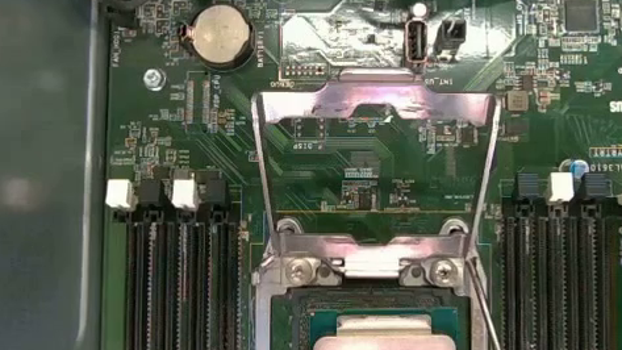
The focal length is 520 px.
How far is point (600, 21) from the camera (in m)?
0.178
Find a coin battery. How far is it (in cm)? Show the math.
Pixel: (222, 34)
Edge pixels: (196, 13), (246, 62)
Size in pixels = sqrt((246 - 196)**2 + (62 - 13)**2) = 70 px
Real size ~ 2.3 cm
Distance = focal length * real size / size in pixels = 520 * 2.3 / 70 = 17.1 cm
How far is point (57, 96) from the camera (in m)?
0.155
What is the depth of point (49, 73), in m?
0.150
